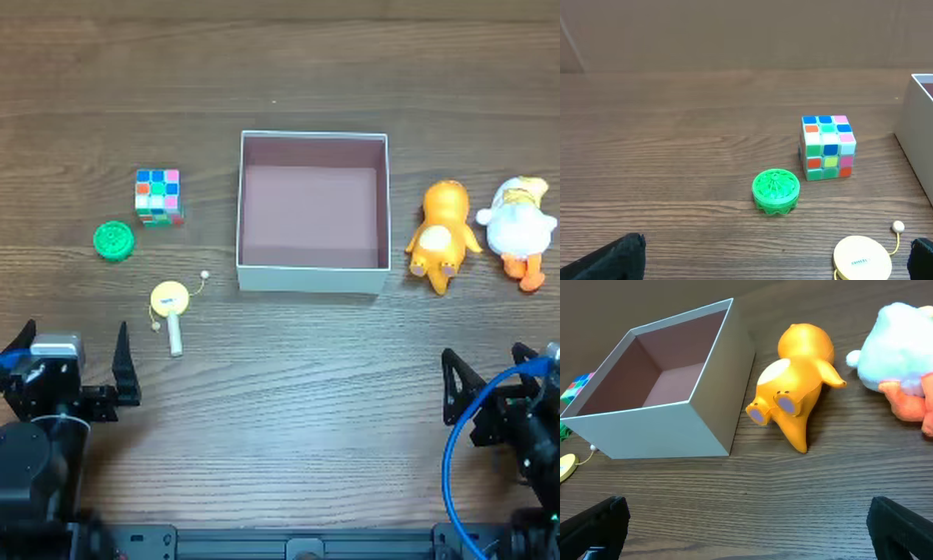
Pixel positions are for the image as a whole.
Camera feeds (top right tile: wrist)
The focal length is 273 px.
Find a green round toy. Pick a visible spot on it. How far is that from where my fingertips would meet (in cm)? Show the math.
Where the fingertips would meet: at (776, 247), depth: about 9.5 cm
Green round toy: at (777, 190), depth: about 29.2 cm
Forward = object depth - fingertip depth = 29.2 - 9.5 = 19.7 cm
Right of the fingertips: about -0.1 cm
Down from the fingertips: about 0.8 cm
Total distance = sqrt(forward^2 + right^2 + down^2) = sqrt(19.7^2 + (-0.1)^2 + 0.8^2) = 19.7 cm
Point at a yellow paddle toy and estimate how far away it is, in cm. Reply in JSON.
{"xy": [863, 262], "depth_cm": 24.0}
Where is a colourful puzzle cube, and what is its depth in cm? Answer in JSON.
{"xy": [828, 146], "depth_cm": 30.0}
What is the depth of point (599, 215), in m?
0.296
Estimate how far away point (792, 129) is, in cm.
41.7
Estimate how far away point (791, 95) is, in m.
0.503
